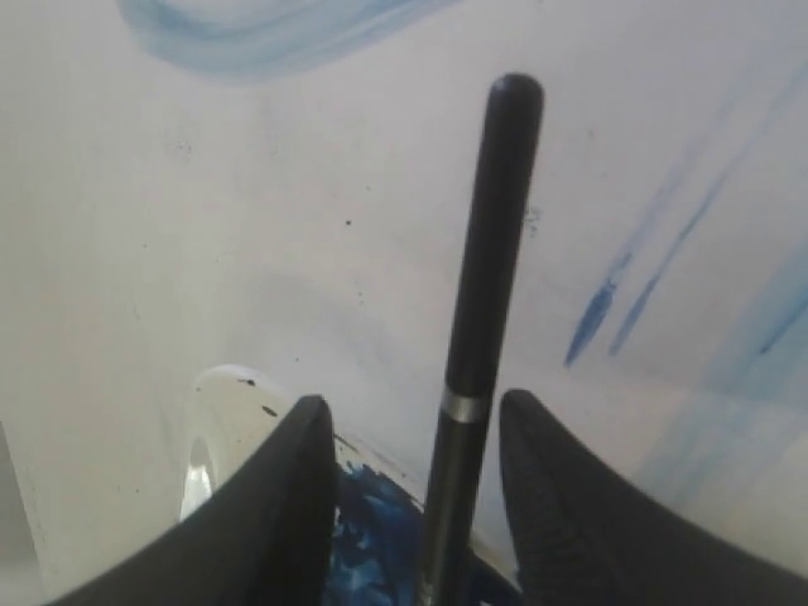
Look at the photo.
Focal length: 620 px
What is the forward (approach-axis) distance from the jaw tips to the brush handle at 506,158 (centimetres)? 2.6
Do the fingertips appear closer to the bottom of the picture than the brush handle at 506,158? yes
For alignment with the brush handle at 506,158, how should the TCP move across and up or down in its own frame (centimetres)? right 2.0, up 5.2
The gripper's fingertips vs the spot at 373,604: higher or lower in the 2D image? higher
